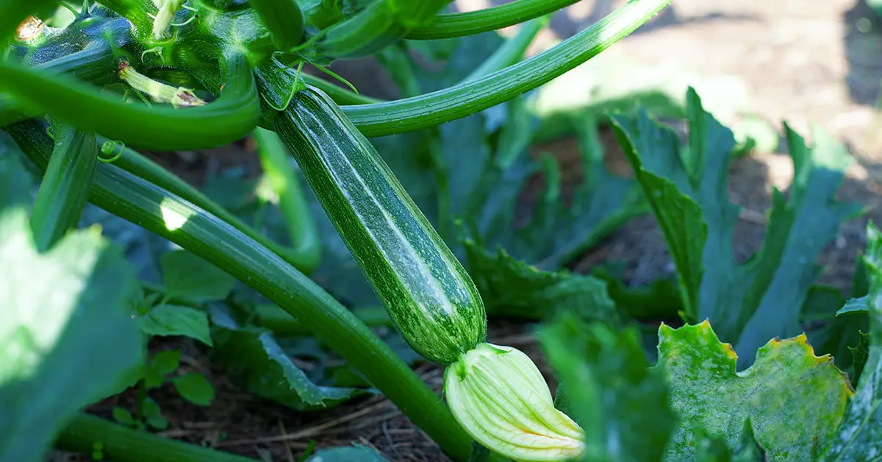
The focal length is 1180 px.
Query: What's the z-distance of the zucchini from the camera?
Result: ~594 mm
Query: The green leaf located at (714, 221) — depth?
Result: ~792 mm
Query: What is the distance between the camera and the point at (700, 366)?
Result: ~610 mm
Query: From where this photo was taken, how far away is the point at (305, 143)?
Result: ~603 mm
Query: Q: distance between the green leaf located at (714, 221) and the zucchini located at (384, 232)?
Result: ~291 mm
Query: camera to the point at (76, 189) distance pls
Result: ~558 mm
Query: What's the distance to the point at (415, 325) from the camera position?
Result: ~592 mm
